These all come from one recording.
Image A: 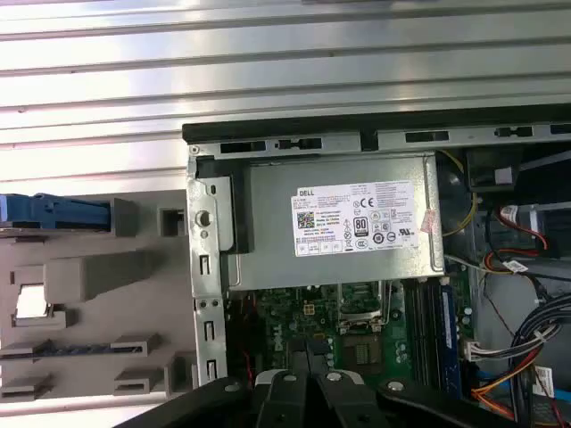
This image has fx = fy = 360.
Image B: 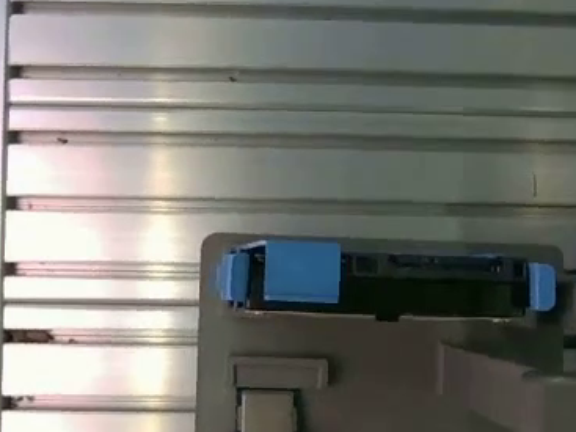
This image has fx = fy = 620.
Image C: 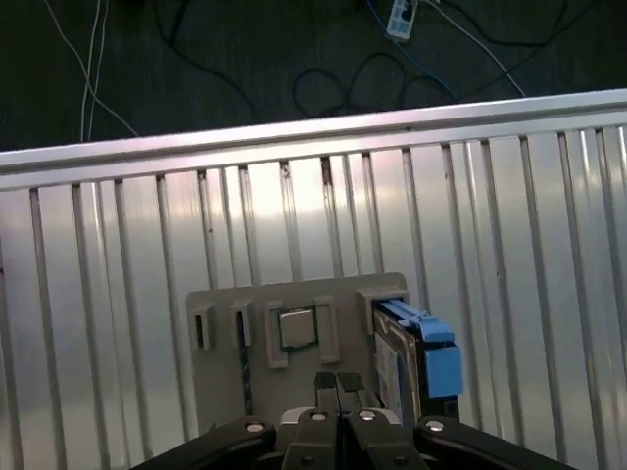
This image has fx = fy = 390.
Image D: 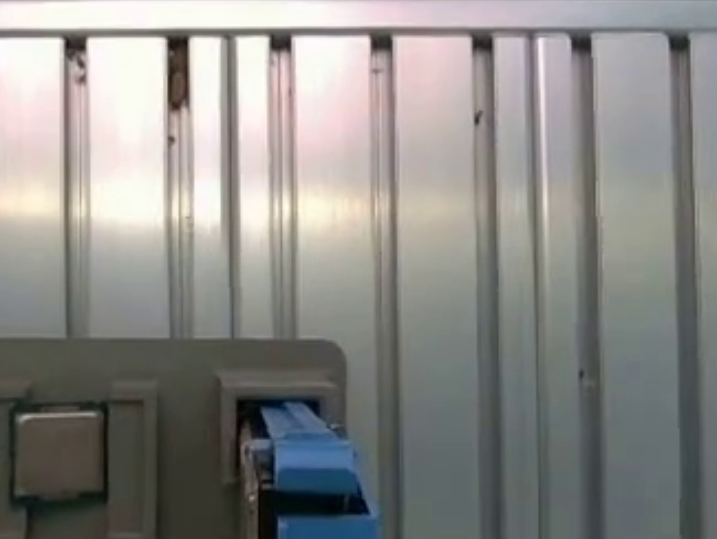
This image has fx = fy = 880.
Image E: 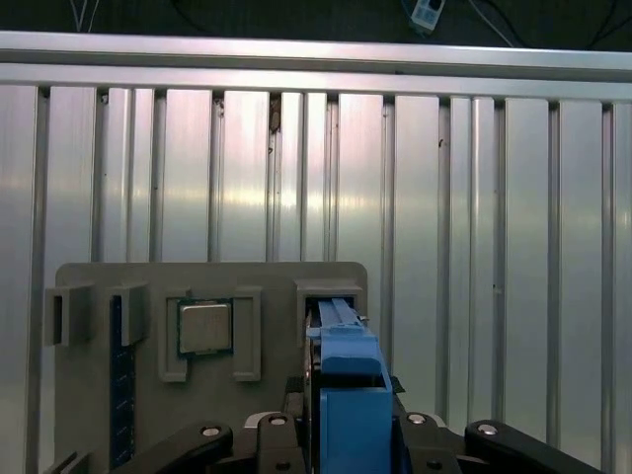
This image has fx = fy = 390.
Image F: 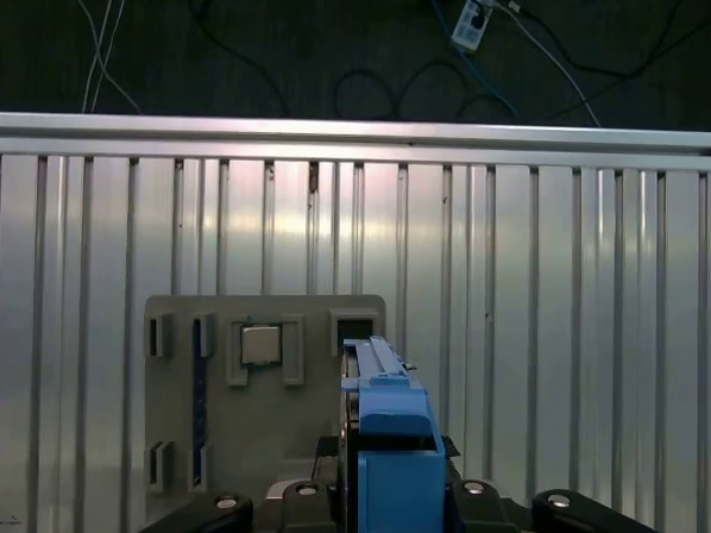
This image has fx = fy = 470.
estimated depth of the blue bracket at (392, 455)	11.0 centimetres
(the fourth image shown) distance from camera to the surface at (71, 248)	33.0 centimetres
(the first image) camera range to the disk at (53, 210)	24.9 centimetres
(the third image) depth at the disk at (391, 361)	27.7 centimetres
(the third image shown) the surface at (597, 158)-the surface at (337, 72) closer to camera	the surface at (597, 158)
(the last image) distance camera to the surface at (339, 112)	127.7 centimetres
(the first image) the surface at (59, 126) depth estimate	37.7 centimetres
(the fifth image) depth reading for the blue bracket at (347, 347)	12.1 centimetres
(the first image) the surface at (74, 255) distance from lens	36.3 centimetres
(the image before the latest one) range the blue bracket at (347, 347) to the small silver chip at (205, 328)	15.4 centimetres
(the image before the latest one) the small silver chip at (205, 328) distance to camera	25.1 centimetres
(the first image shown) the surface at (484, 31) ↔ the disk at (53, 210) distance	46.4 centimetres
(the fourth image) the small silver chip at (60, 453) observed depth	30.5 centimetres
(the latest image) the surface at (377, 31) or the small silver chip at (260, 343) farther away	the surface at (377, 31)
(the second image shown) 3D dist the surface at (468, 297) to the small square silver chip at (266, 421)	17.0 centimetres
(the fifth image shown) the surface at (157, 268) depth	25.8 centimetres
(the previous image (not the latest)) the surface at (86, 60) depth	27.4 centimetres
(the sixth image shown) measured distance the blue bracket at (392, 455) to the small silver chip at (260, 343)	30.1 centimetres
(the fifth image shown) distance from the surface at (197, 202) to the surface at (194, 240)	2.6 centimetres
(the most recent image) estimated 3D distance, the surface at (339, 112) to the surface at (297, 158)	91.0 centimetres
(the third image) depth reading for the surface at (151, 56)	121.1 centimetres
